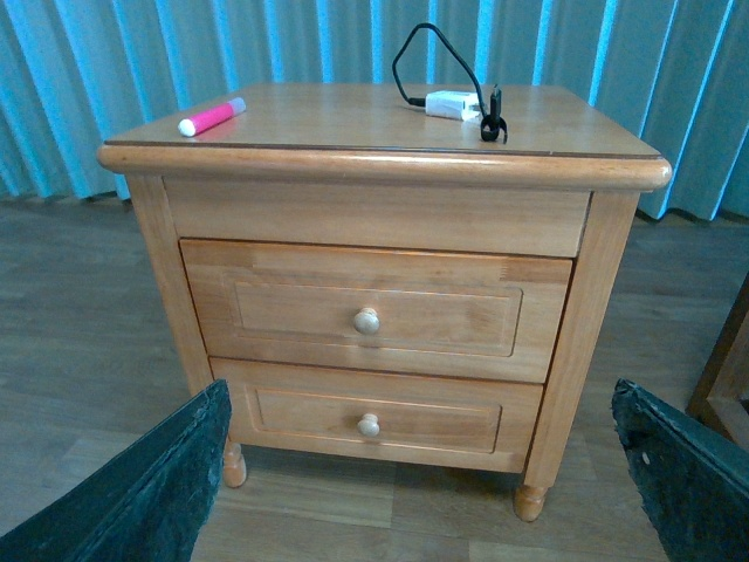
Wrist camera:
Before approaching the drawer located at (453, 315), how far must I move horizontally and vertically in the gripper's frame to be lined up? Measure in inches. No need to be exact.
3 in right, 7 in down.

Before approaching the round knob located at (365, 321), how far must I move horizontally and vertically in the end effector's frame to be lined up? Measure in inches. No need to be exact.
1 in left, 7 in down.

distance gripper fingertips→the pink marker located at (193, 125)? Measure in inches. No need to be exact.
16 in.

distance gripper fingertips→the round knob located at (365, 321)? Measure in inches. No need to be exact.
14 in.

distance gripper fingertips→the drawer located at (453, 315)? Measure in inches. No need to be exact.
14 in.

